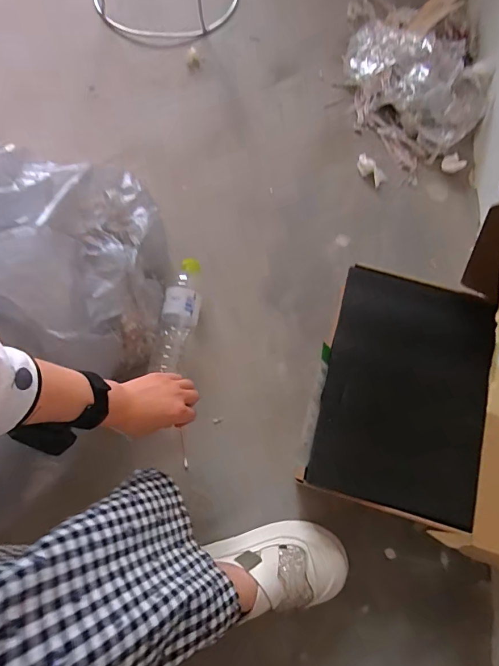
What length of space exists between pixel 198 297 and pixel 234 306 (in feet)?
0.257

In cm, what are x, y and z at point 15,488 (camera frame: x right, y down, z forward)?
(-31.6, 21.0, 51.0)

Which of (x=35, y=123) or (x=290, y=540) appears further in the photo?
(x=35, y=123)

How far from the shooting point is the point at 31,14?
95.7 centimetres

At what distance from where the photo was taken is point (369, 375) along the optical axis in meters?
0.554

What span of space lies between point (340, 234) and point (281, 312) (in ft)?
0.658

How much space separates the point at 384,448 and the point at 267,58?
33.28 inches

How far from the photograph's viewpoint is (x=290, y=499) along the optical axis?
2.262ft

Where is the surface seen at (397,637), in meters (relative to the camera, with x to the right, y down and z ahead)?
(0.217, 0.447, 0.557)

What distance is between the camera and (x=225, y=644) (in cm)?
57.2

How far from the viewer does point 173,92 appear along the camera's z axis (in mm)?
843

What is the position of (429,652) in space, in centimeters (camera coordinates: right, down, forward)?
(26.1, 46.4, 55.1)

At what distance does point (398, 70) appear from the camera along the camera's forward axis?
2.643 ft

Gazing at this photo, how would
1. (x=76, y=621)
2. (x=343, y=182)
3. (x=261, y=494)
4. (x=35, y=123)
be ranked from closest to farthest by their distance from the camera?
(x=76, y=621)
(x=261, y=494)
(x=343, y=182)
(x=35, y=123)

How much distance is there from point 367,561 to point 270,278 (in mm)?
488

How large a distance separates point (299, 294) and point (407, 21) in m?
0.724

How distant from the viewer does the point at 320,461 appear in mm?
753

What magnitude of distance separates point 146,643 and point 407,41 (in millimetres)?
1118

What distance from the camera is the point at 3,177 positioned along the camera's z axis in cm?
54.5

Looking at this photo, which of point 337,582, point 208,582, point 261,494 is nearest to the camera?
point 208,582

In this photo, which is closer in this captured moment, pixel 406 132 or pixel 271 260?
pixel 271 260

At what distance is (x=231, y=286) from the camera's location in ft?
2.204
